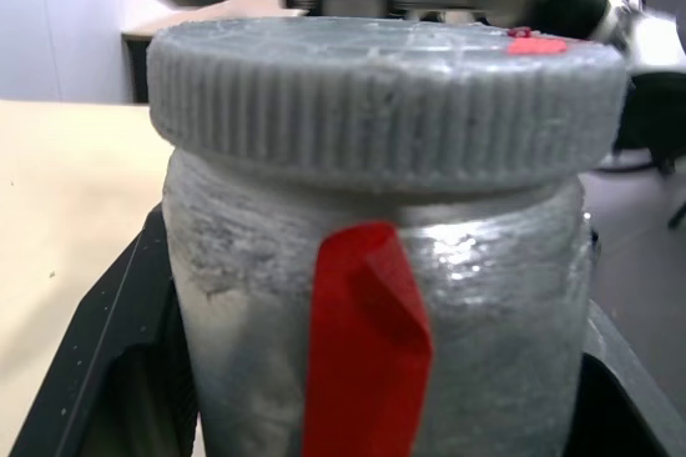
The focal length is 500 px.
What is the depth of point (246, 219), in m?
0.06
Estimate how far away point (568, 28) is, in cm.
28.1
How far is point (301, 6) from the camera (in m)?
0.17
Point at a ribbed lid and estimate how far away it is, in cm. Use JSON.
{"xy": [387, 91], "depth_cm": 5.4}
